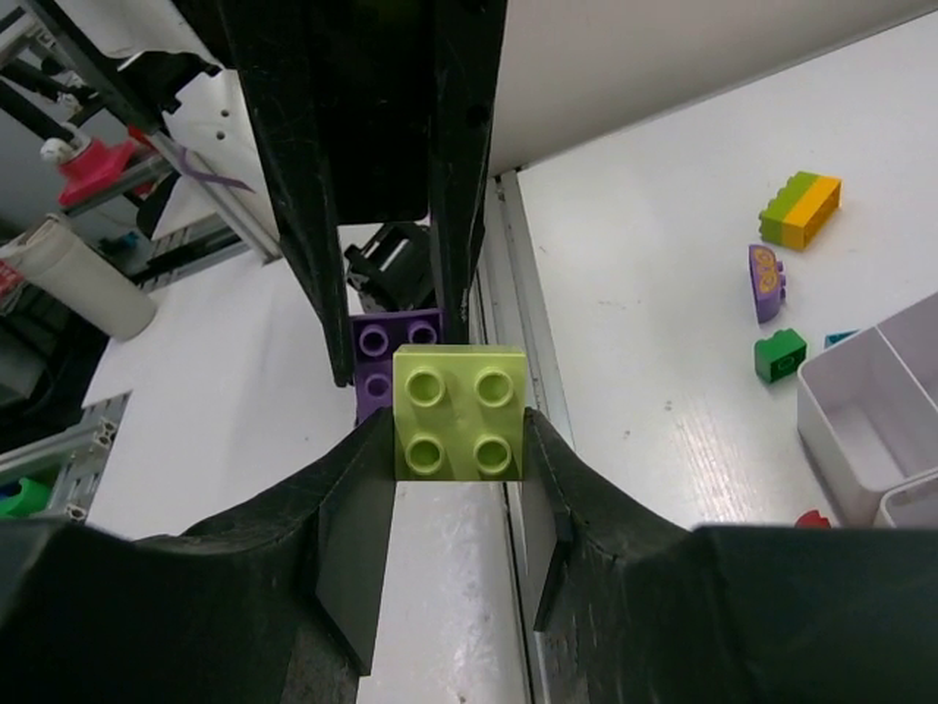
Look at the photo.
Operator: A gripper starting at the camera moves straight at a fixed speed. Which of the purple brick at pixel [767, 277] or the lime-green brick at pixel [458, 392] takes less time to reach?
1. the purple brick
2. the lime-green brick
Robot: 2.
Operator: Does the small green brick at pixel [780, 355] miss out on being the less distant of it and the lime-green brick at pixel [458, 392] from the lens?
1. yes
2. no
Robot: 1.
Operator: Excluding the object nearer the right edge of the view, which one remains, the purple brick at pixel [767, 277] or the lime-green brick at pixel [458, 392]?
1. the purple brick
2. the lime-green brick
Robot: 2.
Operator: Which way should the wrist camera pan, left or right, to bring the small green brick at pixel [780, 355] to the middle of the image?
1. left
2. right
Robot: 2.
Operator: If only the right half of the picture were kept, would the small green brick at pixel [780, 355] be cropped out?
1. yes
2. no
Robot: 2.
